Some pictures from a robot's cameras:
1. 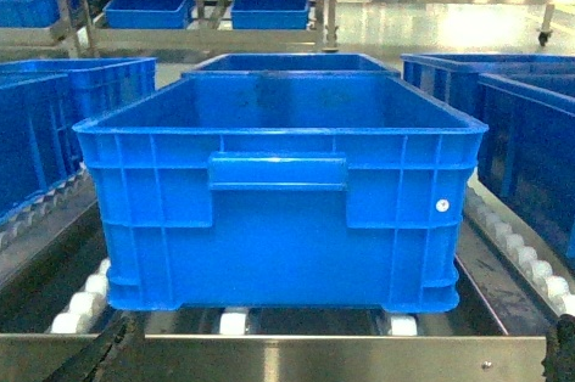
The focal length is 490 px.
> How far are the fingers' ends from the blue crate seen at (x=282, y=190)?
around 287mm
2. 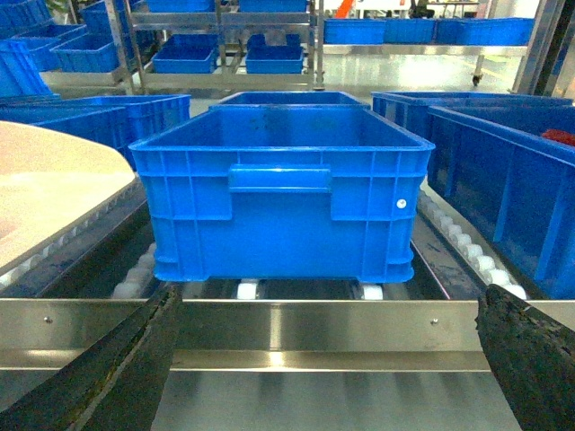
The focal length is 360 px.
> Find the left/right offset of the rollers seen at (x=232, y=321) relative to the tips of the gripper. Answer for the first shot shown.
left by 69mm
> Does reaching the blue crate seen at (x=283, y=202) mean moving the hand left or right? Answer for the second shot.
left
